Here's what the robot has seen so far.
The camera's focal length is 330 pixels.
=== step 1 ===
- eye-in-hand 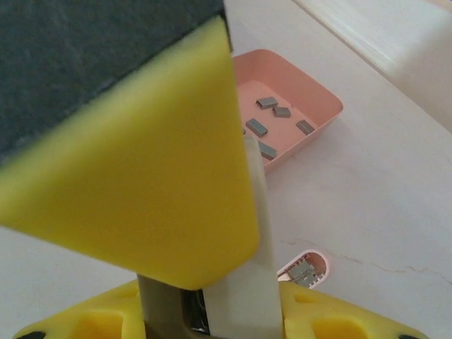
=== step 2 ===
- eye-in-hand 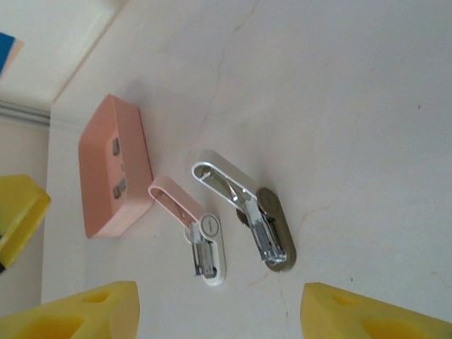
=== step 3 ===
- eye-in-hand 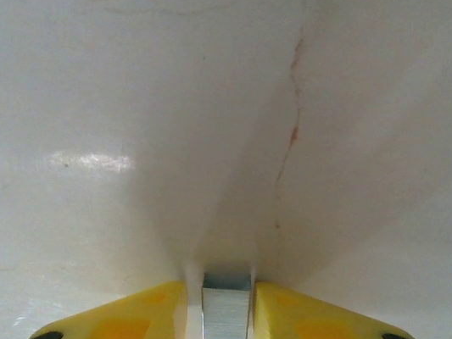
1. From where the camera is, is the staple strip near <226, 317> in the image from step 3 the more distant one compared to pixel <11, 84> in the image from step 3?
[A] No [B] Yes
[B]
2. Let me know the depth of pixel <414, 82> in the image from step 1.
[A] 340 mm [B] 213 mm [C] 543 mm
[C]
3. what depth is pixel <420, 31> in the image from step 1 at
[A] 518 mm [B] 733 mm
[A]
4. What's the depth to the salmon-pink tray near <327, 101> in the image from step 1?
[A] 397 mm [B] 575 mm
[A]
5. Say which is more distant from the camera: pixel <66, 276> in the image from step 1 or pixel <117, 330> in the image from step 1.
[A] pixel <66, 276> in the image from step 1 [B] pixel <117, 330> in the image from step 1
[A]
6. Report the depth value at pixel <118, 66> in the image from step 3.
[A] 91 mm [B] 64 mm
[B]
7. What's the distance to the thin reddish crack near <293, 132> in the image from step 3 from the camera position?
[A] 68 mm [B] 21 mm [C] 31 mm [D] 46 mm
[A]
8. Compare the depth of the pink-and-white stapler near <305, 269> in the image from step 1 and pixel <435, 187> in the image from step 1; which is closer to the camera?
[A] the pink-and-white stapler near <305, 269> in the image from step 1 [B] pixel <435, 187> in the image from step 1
[A]
